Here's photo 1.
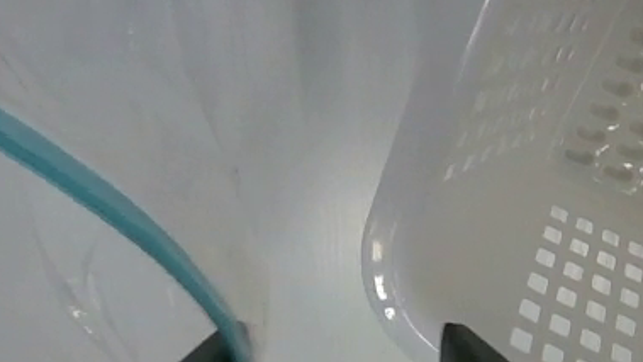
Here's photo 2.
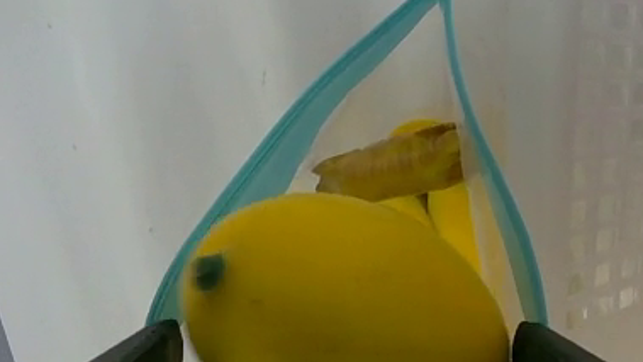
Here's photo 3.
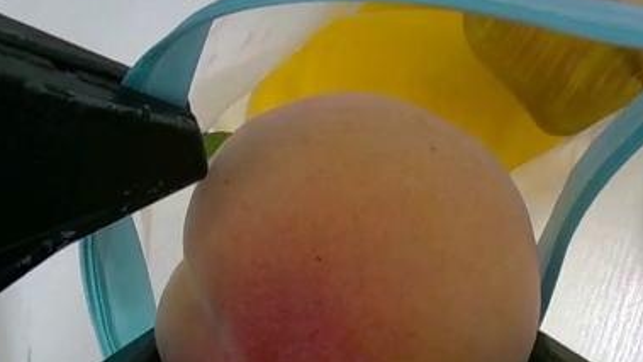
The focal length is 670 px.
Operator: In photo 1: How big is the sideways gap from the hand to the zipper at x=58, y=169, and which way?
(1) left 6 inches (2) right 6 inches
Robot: (1) left 6 inches
